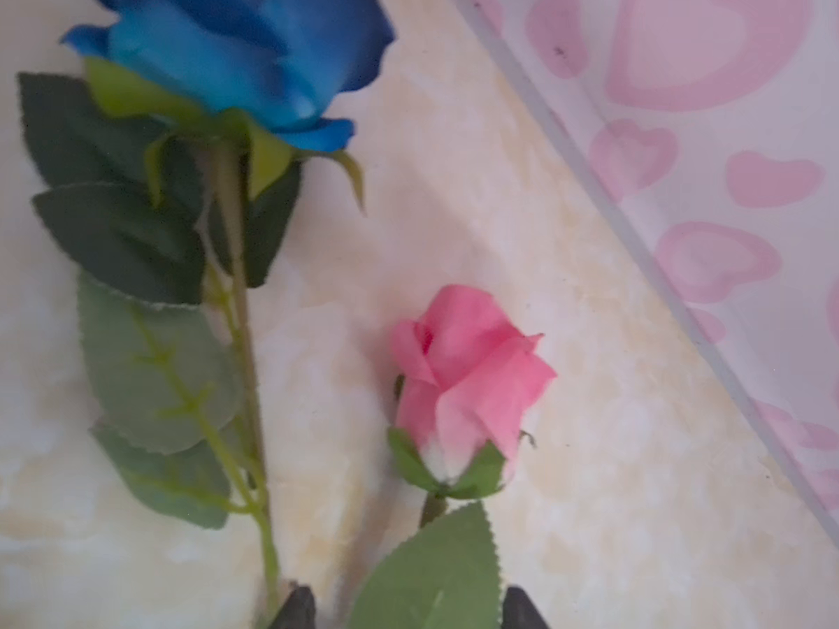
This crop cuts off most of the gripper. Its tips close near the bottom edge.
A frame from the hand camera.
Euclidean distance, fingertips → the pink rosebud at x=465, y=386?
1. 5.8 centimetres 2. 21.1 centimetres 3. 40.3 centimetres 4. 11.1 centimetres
1

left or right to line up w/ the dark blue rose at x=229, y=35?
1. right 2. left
2

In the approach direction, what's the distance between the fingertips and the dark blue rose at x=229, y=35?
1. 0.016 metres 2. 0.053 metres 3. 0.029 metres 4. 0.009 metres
2

